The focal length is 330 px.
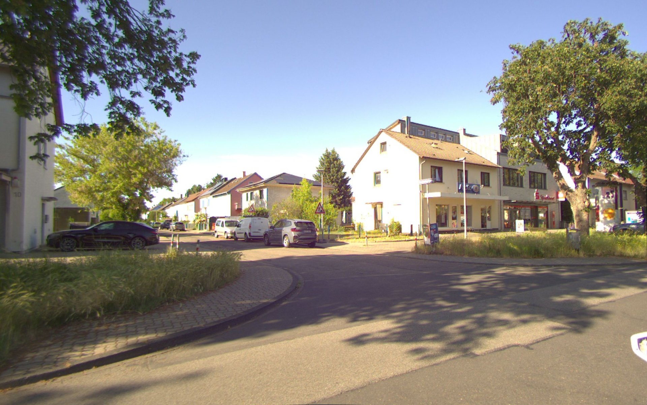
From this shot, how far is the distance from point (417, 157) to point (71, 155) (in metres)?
34.7

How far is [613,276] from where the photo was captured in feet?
26.7

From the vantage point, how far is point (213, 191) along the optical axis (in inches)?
2444

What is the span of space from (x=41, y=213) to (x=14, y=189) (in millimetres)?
5598

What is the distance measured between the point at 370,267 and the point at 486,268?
3.35 meters

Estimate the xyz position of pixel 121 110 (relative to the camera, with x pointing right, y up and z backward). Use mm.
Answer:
(-4897, 2167, -7953)

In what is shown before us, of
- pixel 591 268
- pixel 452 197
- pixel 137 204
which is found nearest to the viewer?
pixel 591 268

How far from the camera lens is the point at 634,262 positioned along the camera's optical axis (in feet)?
35.1

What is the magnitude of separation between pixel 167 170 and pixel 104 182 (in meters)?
6.64

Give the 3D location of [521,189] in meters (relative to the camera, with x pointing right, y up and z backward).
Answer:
(21.01, 1.62, -35.73)

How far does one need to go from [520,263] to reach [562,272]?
221 centimetres

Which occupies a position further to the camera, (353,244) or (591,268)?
(353,244)

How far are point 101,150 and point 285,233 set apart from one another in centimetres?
2253

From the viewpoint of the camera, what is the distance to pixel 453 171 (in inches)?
1153

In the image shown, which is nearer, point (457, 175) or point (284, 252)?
point (284, 252)

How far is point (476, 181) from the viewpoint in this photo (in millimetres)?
31244

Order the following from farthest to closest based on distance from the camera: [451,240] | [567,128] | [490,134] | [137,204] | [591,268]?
[137,204] > [490,134] > [567,128] > [451,240] > [591,268]

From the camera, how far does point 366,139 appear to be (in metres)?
35.0

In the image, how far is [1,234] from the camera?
13209 millimetres

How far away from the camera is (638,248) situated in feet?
41.4

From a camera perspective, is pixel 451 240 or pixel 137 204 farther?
pixel 137 204

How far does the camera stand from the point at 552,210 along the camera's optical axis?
39.5 metres

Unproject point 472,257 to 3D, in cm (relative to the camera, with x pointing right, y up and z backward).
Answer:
(540, -186, -1217)
